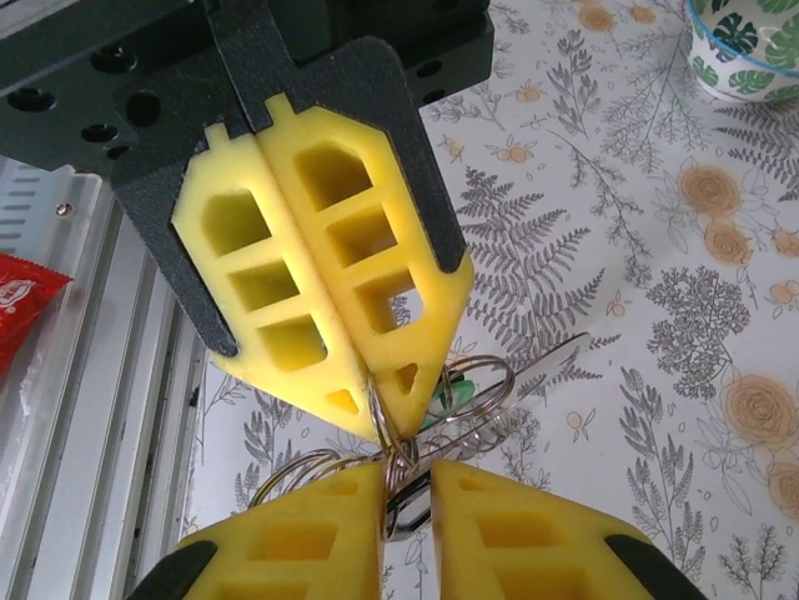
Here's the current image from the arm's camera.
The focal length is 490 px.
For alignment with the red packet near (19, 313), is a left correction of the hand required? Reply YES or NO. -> YES
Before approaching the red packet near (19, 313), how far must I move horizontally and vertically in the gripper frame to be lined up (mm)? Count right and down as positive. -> (-210, 47)
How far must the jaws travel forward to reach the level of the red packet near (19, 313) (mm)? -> 168
